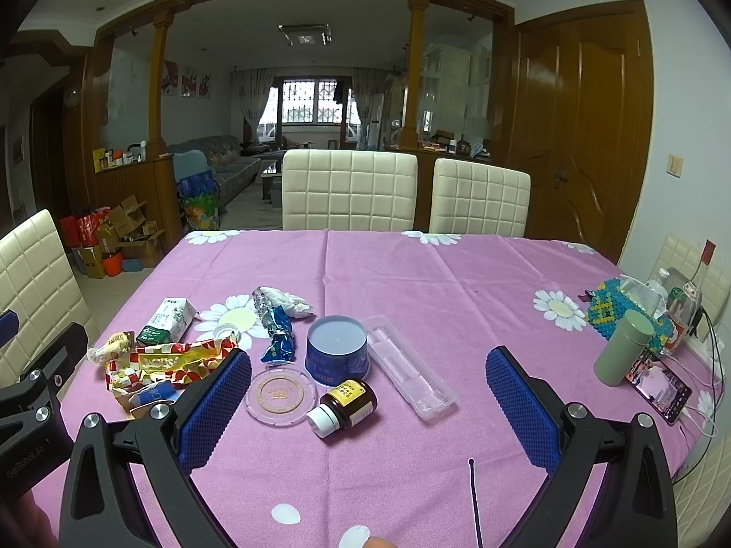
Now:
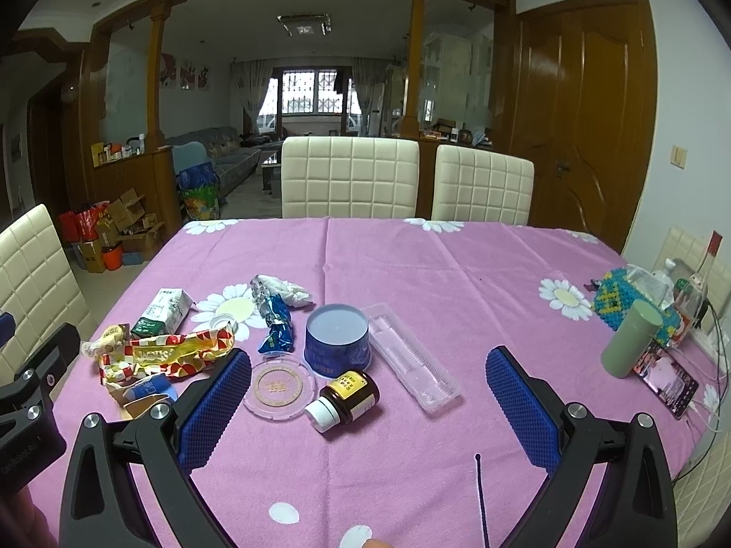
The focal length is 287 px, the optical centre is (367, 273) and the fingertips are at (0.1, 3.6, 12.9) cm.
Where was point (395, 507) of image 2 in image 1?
[393, 509]
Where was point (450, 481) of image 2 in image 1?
[446, 484]
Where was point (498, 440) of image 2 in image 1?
[493, 445]
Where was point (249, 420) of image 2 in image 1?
[253, 425]
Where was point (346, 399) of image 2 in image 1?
[345, 406]
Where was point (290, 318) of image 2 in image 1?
[292, 329]
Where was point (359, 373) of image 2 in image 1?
[358, 382]
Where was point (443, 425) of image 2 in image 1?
[439, 431]
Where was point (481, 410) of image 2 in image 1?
[476, 417]
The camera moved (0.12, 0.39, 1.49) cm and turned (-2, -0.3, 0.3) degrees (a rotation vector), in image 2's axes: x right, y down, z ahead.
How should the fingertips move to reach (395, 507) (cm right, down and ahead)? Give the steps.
In image 1: (393, 509)
Lens distortion: too large to triangulate
Estimated depth ≈ 18.3 cm
Right of the camera ≈ 2.3 cm
Down from the camera ≈ 20.2 cm
Offset = (right, down, depth) - fingertips = (2.3, 20.2, 18.3) - (0.1, 3.6, 12.9) = (2.2, 16.6, 5.4) cm
Is that point where the fingertips would close? no
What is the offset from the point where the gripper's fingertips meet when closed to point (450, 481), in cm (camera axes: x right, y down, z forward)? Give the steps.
In image 1: (446, 484)
Lens distortion: too large to triangulate
Estimated depth ≈ 20.4 cm
Right of the camera ≈ 7.6 cm
Down from the camera ≈ 19.2 cm
Offset = (right, down, depth) - fingertips = (7.6, 19.2, 20.4) - (0.1, 3.6, 12.9) = (7.5, 15.6, 7.5) cm
Is that point where the fingertips would close? no
